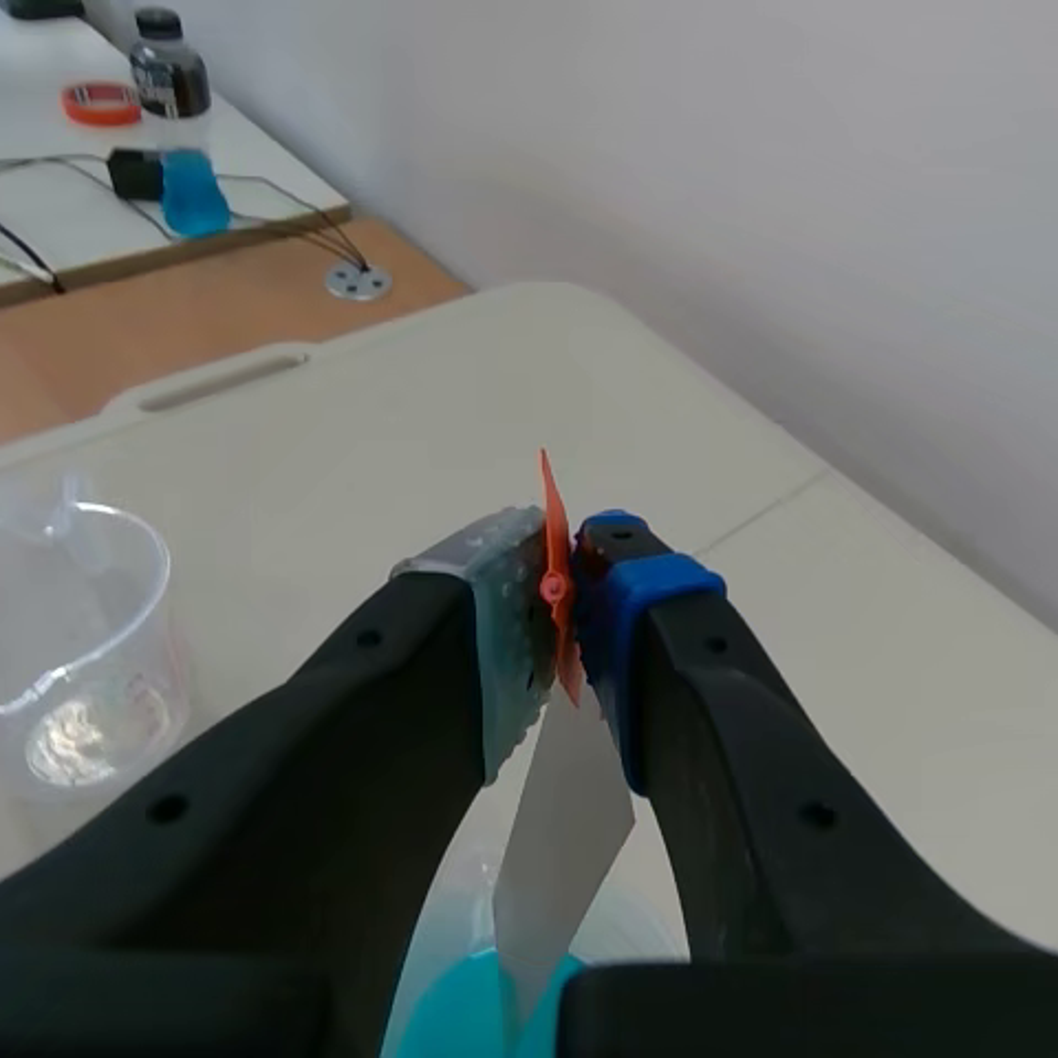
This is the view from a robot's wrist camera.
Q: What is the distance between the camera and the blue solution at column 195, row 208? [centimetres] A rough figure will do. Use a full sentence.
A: Seen from the camera, the blue solution at column 195, row 208 lies at a depth of 95 cm.
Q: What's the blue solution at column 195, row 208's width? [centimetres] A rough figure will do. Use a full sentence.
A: From the image, the width of the blue solution at column 195, row 208 is estimated at 6 cm.
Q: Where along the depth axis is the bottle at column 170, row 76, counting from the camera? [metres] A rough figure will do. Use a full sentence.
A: The range from the camera to the bottle at column 170, row 76 is 0.84 m.
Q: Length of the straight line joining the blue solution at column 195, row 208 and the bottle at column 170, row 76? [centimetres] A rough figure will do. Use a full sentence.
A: The real-world distance between the blue solution at column 195, row 208 and the bottle at column 170, row 76 is approximately 15 cm.
